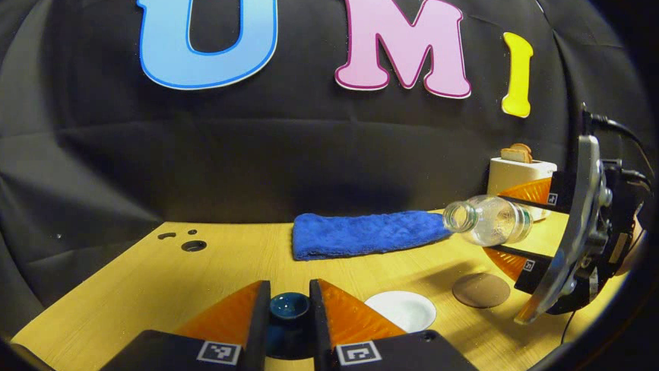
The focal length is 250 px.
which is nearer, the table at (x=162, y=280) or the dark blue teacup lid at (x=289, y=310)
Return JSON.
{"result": "dark blue teacup lid"}
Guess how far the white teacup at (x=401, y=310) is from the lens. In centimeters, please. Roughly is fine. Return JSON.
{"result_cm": 22}
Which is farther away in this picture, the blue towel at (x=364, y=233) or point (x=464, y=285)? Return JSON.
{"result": "blue towel at (x=364, y=233)"}
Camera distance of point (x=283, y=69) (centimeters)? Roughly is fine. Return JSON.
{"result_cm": 38}
